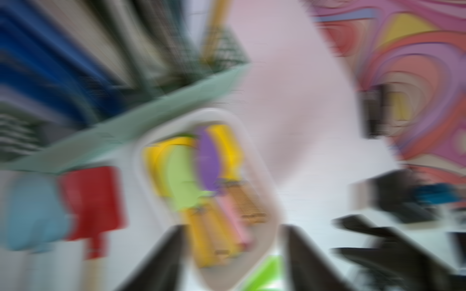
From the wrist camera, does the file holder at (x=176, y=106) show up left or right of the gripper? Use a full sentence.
The file holder at (x=176, y=106) lies to the gripper's left.

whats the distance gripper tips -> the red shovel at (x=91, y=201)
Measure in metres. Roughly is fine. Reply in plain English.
Distance from the fingertips to the red shovel at (x=91, y=201): 0.25 m.

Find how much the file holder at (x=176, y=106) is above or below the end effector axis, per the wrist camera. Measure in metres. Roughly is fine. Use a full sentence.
In tool coordinates, the vertical delta from the gripper's pointing axis to the file holder at (x=176, y=106) is 0.02 m up.

